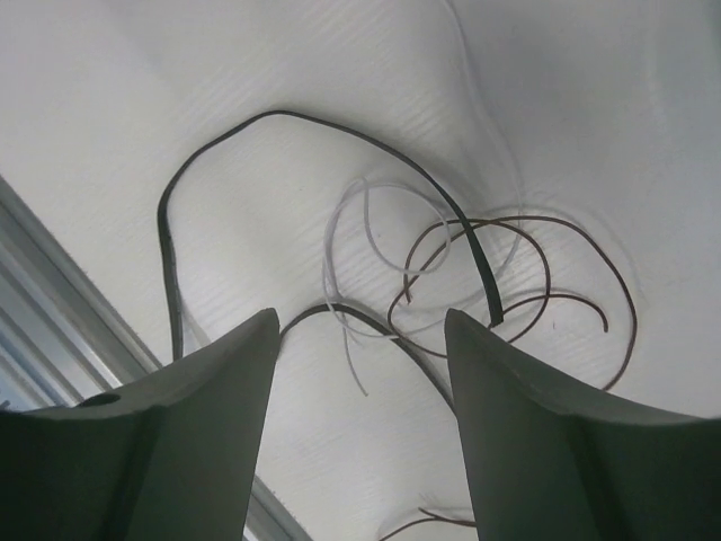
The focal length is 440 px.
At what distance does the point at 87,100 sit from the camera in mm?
235

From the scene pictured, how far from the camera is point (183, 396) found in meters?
0.080

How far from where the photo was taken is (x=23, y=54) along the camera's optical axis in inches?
9.15

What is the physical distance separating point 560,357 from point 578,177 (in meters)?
0.096

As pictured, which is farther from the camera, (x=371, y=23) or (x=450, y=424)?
(x=450, y=424)

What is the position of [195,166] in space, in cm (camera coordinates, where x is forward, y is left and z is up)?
(23.8, 9.1, 5.8)

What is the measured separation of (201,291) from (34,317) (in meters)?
0.134

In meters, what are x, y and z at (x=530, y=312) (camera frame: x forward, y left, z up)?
(0.232, -0.089, -0.021)

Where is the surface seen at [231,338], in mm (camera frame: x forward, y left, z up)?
(118, 35, -18)

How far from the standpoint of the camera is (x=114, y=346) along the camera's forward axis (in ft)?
0.970

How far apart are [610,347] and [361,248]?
0.142m

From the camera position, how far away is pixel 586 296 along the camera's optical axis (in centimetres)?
22.4

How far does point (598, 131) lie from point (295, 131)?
0.144m

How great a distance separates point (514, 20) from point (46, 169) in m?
0.263

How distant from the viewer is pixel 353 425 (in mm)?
277

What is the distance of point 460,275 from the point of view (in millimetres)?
232

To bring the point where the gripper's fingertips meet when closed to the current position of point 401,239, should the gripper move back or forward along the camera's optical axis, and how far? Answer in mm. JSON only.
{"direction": "forward", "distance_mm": 82}

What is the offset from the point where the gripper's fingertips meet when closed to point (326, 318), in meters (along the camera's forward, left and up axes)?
(0.106, 0.020, -0.008)

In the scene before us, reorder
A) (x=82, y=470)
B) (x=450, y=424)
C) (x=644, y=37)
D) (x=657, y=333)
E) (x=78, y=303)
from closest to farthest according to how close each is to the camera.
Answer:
(x=82, y=470)
(x=644, y=37)
(x=657, y=333)
(x=450, y=424)
(x=78, y=303)

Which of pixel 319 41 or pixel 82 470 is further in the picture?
pixel 319 41

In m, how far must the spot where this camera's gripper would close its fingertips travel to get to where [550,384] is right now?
0.074

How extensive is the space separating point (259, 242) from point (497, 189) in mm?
130

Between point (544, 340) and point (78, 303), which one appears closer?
point (544, 340)

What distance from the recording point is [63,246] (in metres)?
0.271

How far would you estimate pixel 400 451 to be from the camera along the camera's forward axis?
0.908 ft

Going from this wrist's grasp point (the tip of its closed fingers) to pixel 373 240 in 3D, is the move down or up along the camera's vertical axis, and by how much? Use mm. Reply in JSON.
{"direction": "up", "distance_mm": 35}

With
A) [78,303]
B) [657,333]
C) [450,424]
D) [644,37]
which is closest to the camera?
[644,37]
